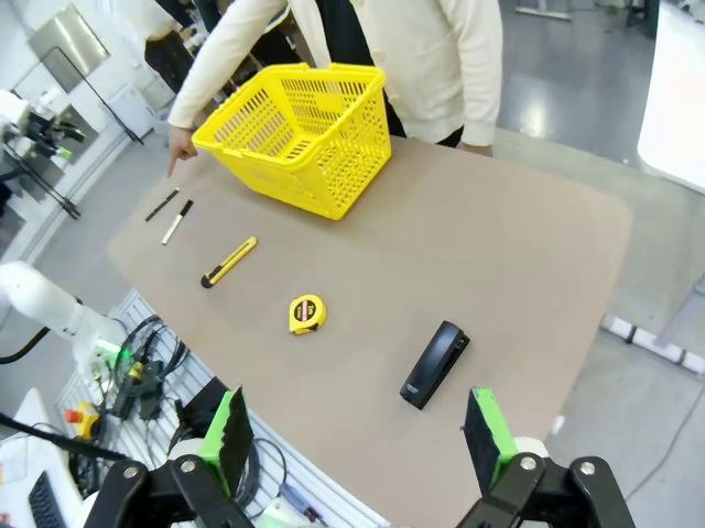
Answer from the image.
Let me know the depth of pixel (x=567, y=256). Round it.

54cm from the camera.

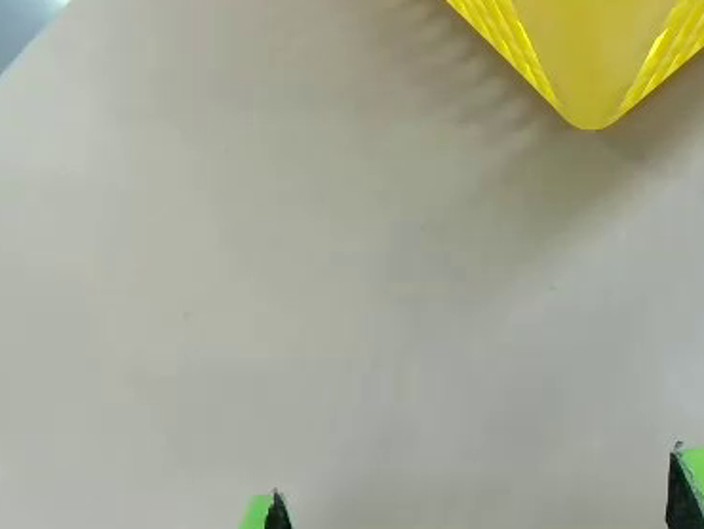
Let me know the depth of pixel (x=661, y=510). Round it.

21cm from the camera.

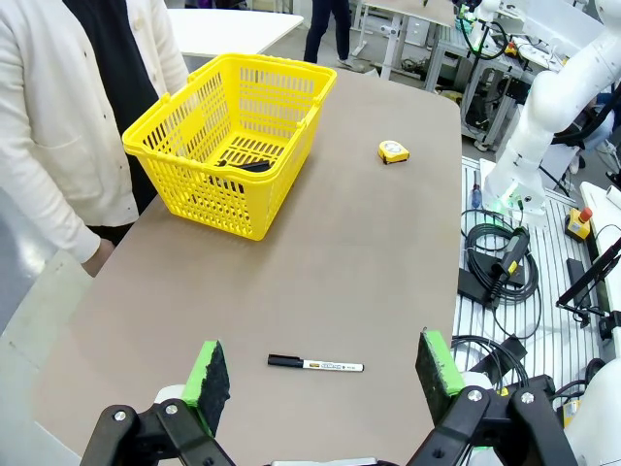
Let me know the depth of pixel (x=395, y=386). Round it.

47cm from the camera.

